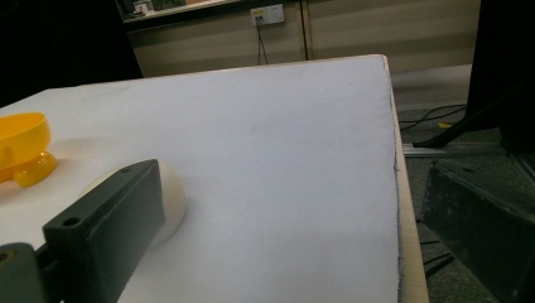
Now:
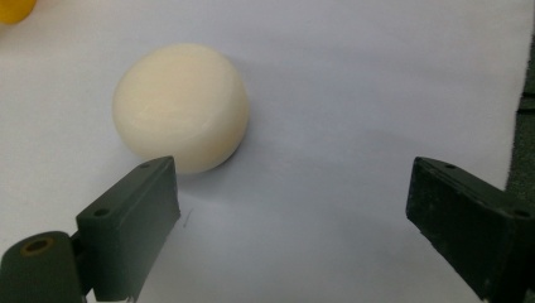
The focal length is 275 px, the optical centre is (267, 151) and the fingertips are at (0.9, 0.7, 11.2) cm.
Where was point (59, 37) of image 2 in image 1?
[59, 187]
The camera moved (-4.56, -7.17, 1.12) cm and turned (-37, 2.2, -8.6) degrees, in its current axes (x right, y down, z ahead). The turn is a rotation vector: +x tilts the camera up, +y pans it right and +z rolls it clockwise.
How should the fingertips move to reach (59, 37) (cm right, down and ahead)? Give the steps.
Match in image 1: (59, 187)
Lens distortion: small
With the camera's turn undone = (59, 187) rotated by (37, -2.2, 8.6) degrees = (12, -50)
Shift in y = -50 - 37 = -87 px
Pixels from centre = -50 - 151 = -201 px
Depth = (focal length × move down - pixels from centre × move ahead) / shift = (275 × (-7.17) - (-201) × 1.12) / (-87) = (-1971.75 - (-225.12)) / (-87) = -1746.63 / (-87) = 20.1 cm
Right of the camera = (x - centre x) × depth / focal length = (59 - 267) × 20.1 / 275 = -15.2 cm
Down from the camera = (y - centre y) × depth / focal length = (37 - 151) × 20.1 / 275 = -8.3 cm
From the fingertips = (right, down, depth) - fingertips = (-15.2, -8.3, 20.1) - (0.9, 0.7, 11.2) = (-16.1, -9.0, 8.9) cm
Between the fingers? no
